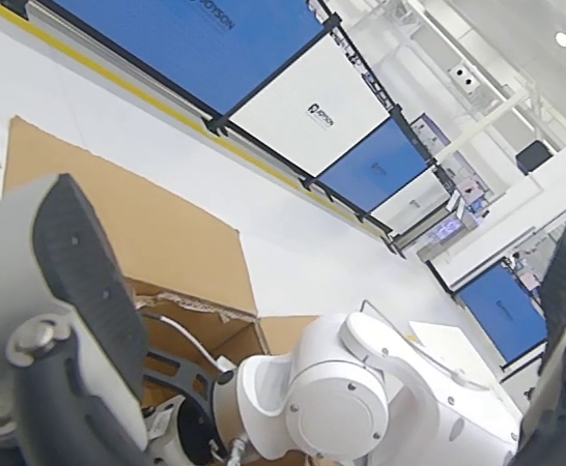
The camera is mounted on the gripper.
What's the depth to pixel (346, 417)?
36 centimeters
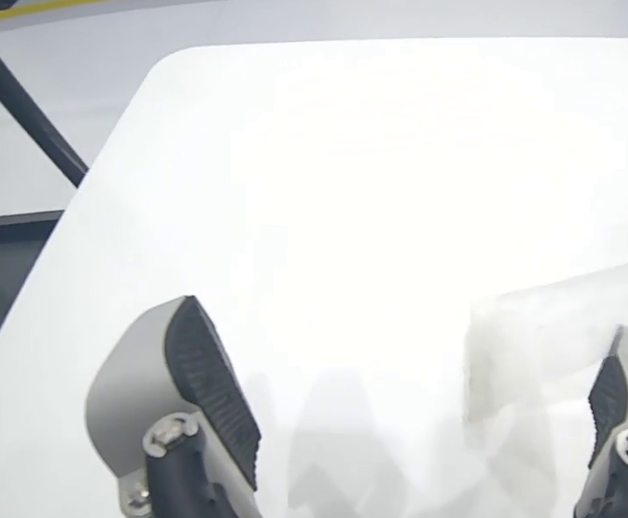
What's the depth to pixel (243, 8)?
185 centimeters
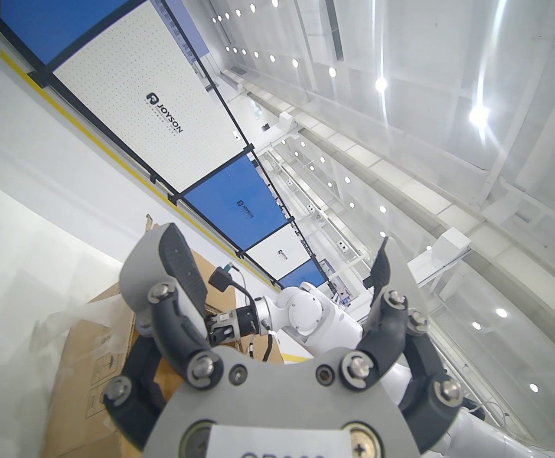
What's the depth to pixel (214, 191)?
268 centimeters
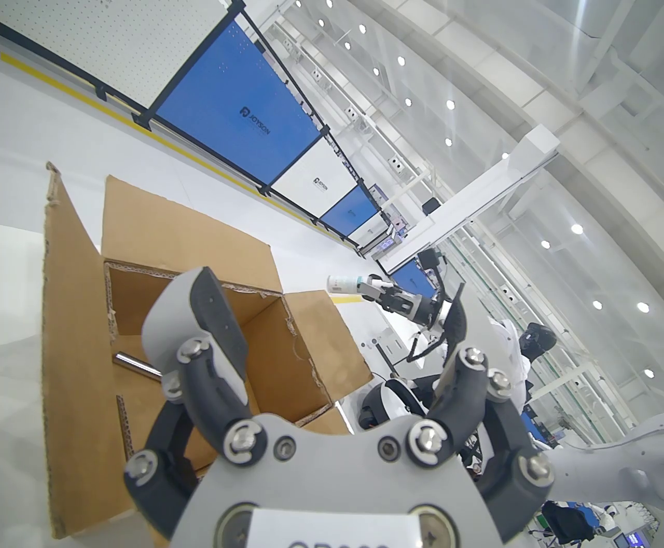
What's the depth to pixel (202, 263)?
36 centimeters
